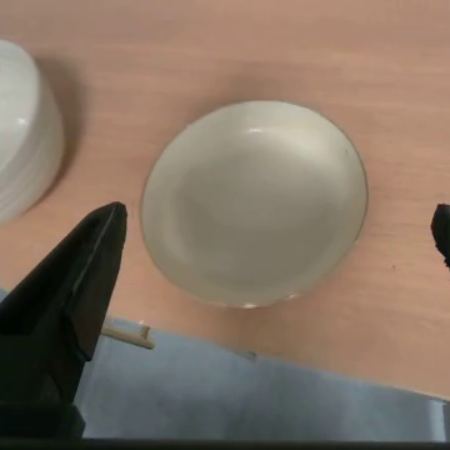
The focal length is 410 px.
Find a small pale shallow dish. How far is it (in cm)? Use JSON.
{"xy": [255, 194], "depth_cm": 28.2}
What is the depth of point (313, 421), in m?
0.943
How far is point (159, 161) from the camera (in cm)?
28.0
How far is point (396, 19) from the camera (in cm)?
31.8
